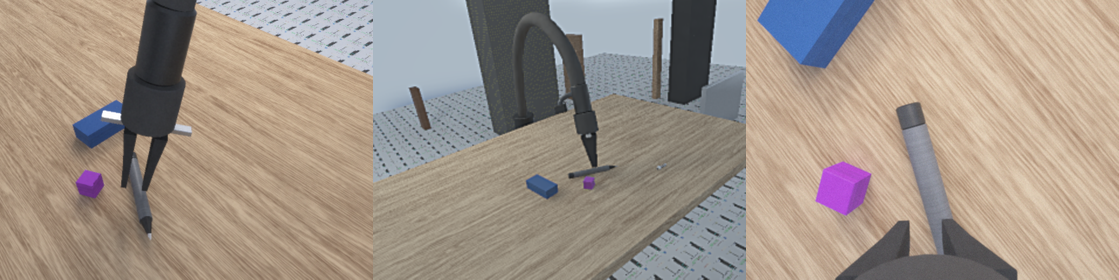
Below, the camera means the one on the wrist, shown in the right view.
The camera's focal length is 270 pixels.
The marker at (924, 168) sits 170 mm from the camera.
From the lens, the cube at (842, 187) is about 177 mm away.
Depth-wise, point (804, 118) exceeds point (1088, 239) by 37 mm.
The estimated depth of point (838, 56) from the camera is 191 mm.
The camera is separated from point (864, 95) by 190 mm.
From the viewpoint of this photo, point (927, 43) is 174 mm away.
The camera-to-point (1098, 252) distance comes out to 168 mm.
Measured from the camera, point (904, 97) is 183 mm away.
